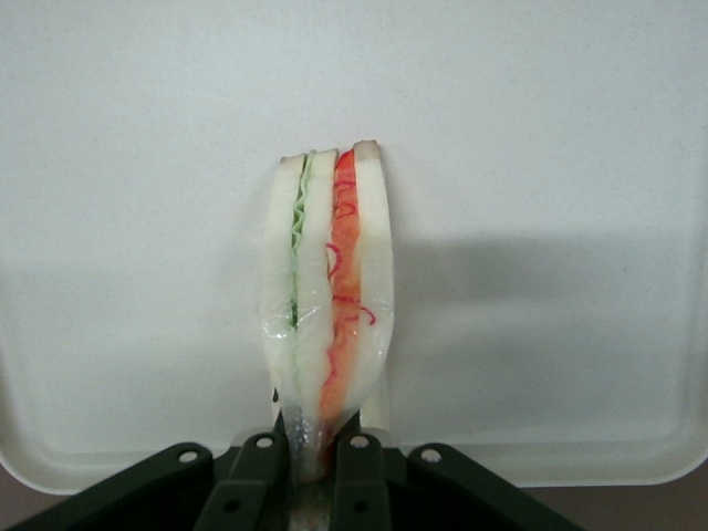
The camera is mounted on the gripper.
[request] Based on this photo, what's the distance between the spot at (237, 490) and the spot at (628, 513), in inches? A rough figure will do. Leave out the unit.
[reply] 9
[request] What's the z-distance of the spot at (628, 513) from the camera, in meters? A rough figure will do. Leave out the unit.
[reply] 0.23
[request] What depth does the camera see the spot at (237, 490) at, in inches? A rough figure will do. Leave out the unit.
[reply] 4
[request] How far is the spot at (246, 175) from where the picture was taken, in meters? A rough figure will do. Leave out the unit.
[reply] 0.20
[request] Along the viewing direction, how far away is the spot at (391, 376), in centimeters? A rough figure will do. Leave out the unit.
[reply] 22
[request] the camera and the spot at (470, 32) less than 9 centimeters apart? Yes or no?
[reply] no
